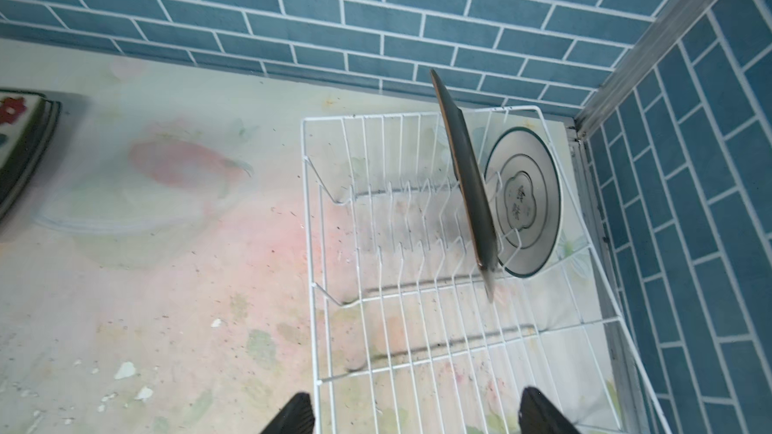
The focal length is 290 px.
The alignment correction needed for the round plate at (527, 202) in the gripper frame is 0.15 m to the right and 0.05 m down.
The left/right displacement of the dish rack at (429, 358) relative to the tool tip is 0.03 m to the right.
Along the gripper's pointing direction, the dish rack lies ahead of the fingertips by 0.22 m.
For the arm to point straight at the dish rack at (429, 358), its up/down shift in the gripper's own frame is 0.22 m down.
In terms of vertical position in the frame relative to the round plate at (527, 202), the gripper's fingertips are further down.
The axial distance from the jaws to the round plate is 0.29 m.
